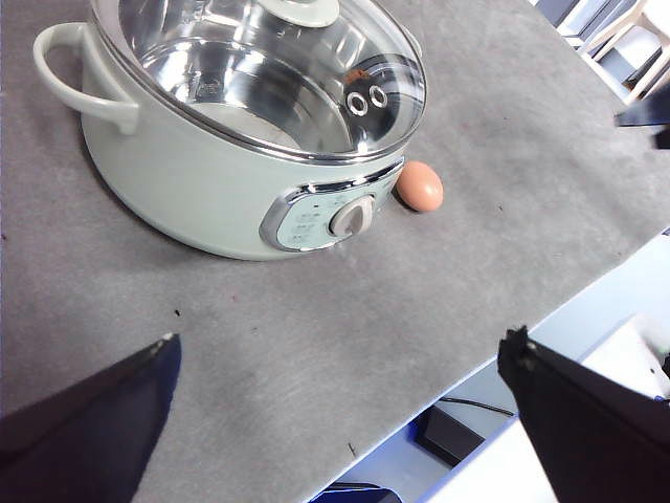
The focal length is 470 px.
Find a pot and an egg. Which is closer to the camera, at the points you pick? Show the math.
Pot: pixel (199, 189), depth ~ 29.8 cm
Egg: pixel (420, 186), depth ~ 48.3 cm
Depths: 29.8 < 48.3
Closer to the camera: pot
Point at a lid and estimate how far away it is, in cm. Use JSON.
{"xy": [267, 73], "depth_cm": 44.0}
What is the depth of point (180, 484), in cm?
28.8
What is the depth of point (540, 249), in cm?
55.4
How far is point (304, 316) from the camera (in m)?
0.382
